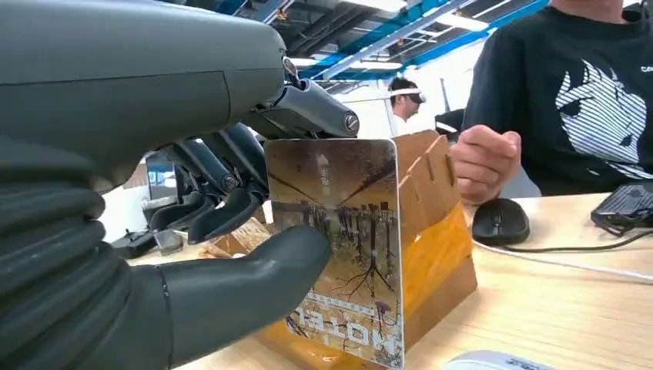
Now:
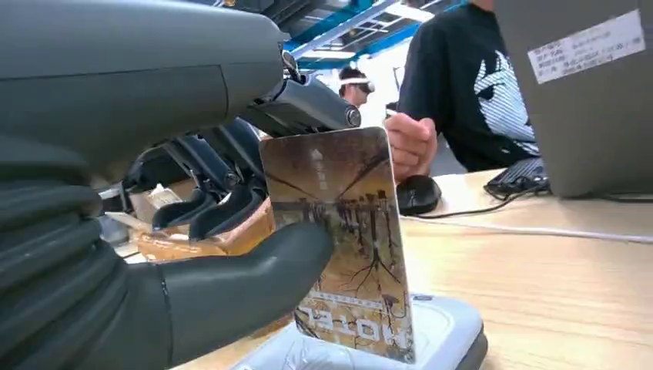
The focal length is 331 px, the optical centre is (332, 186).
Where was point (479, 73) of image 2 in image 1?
[562, 86]
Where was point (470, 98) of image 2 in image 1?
[551, 113]
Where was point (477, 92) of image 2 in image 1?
[558, 106]
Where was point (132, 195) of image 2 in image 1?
hidden
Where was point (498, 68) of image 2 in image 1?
[586, 81]
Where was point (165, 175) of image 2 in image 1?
hidden
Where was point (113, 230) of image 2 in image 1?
[168, 236]
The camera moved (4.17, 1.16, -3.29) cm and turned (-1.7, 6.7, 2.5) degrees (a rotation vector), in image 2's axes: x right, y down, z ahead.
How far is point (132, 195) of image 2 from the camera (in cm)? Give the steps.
In image 1: hidden, so can't triangulate
Depth ~ 88.8 cm
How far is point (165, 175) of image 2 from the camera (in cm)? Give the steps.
In image 1: hidden, so can't triangulate
Depth ~ 83.0 cm
